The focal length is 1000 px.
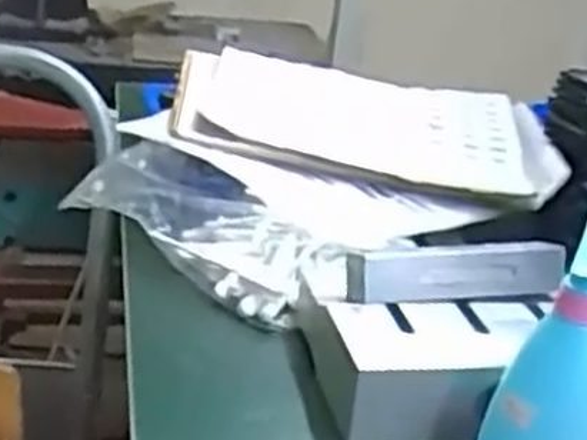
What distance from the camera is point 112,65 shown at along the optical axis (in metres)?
1.436

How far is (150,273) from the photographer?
82.4 centimetres

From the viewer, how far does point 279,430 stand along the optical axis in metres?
0.661

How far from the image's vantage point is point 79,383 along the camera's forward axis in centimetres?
108.5

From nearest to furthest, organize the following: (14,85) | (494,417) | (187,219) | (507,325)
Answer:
(494,417), (507,325), (187,219), (14,85)

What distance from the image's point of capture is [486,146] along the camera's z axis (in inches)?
38.67

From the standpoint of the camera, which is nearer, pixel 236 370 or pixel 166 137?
pixel 236 370

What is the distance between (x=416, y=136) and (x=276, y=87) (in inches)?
7.11

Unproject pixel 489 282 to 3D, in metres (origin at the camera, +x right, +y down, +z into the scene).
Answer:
(0.139, 0.044, 0.724)

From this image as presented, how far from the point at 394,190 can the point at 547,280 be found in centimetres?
21.4

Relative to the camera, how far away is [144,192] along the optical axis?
0.884 meters

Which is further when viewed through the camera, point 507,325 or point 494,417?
point 507,325

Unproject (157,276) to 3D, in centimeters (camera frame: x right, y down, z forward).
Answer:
(-11.3, 4.7, 82.2)

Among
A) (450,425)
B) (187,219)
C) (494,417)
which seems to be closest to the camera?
(494,417)

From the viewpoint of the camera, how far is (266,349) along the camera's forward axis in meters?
0.750

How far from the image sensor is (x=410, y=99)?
3.474 feet

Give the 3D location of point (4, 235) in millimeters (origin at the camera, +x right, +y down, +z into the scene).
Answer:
(-465, 24, 1578)

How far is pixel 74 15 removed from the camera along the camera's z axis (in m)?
1.553

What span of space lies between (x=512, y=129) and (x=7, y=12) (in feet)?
2.965

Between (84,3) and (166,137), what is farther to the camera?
(84,3)

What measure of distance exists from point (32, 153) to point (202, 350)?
0.902 m

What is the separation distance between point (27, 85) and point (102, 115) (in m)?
0.463

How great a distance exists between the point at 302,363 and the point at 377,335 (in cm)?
6.8
